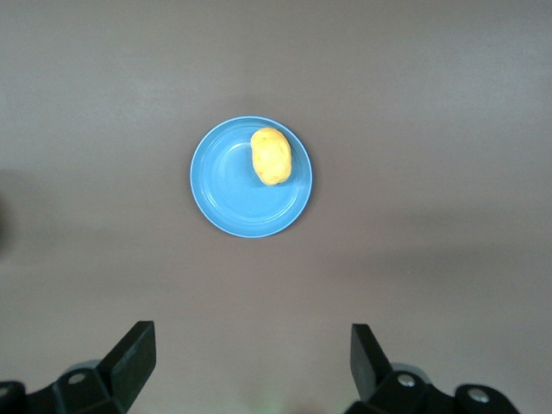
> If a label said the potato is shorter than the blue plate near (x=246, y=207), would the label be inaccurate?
no
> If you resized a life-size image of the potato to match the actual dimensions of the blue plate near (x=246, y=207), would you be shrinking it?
no
